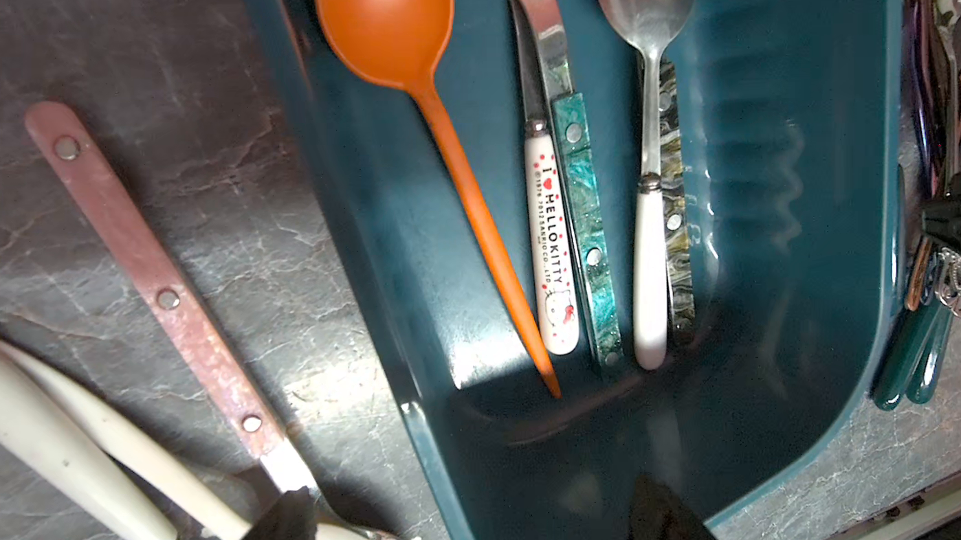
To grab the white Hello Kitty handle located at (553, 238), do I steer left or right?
right
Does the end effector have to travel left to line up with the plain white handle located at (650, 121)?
No.
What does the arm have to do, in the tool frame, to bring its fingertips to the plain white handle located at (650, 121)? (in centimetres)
You'd move 6.5 cm to the right, 4.9 cm up and 11.1 cm forward.
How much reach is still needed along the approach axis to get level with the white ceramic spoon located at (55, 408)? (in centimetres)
3.9 cm.
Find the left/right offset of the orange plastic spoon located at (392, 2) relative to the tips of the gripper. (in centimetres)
My estimate is 2.4 cm to the left.
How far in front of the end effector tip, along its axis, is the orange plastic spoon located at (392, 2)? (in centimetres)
8.7 cm more.
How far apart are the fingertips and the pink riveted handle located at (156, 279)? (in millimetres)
111 mm away.
